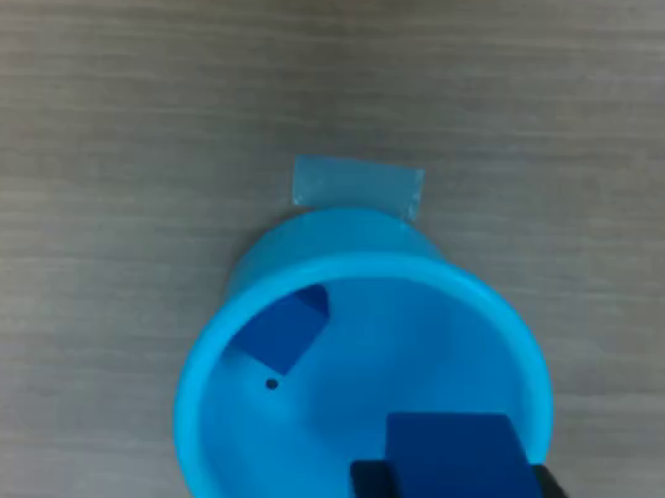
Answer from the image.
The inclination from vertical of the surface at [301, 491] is 1°.
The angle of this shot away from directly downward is 20°.
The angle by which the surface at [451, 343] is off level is 75°.
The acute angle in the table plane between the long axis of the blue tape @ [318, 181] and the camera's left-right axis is 9°.
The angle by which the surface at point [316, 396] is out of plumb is 83°.
